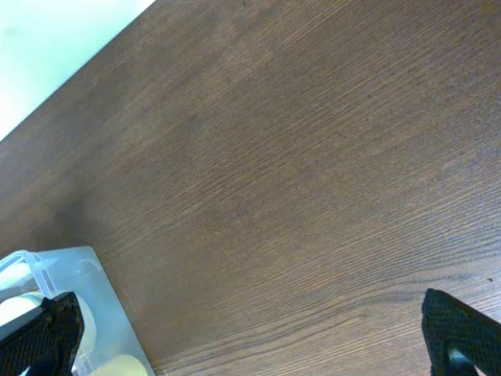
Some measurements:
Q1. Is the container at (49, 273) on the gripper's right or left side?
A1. left

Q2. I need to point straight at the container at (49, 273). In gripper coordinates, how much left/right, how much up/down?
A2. 8.3in left, then 6.5in down

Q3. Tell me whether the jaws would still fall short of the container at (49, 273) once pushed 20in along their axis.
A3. no

